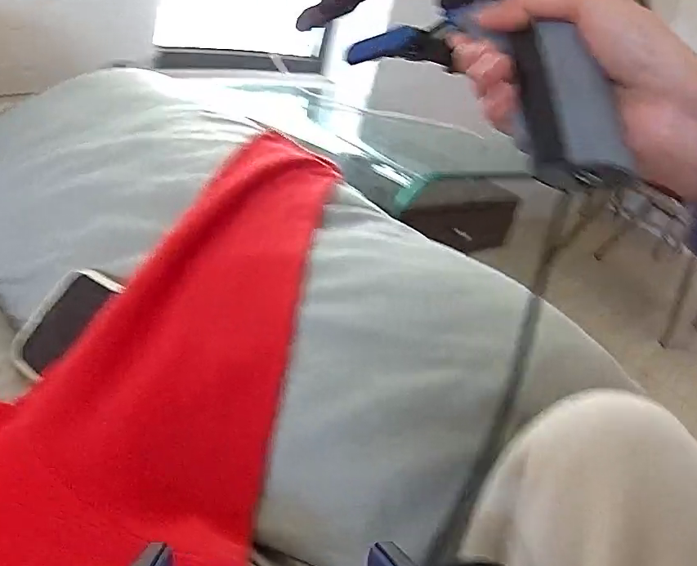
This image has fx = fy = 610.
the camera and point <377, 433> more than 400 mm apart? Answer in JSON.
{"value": false}
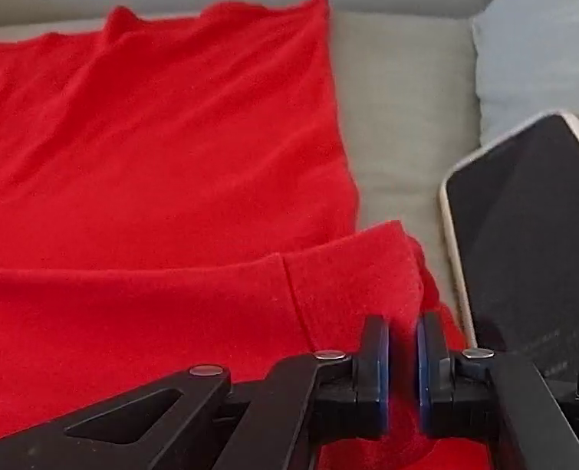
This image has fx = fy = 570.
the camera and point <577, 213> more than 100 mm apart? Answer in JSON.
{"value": true}
